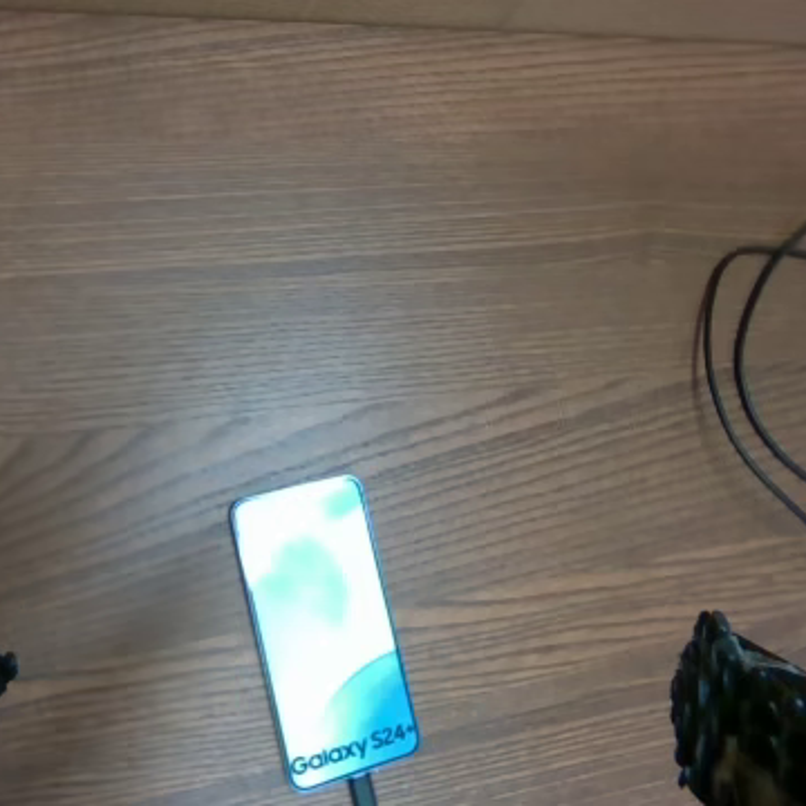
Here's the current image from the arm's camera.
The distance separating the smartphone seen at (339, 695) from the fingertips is 325 mm.
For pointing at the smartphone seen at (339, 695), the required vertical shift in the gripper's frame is down.
